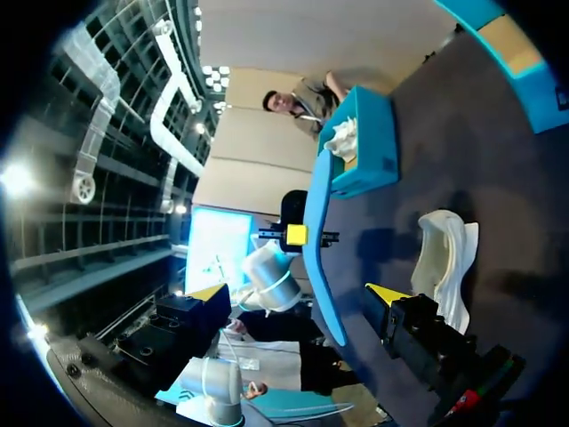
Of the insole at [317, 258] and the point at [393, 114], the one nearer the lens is the insole at [317, 258].
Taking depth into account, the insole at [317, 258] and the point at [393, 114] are 55.9 cm apart.
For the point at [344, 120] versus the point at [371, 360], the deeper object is the point at [344, 120].
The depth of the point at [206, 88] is 433.7 cm.
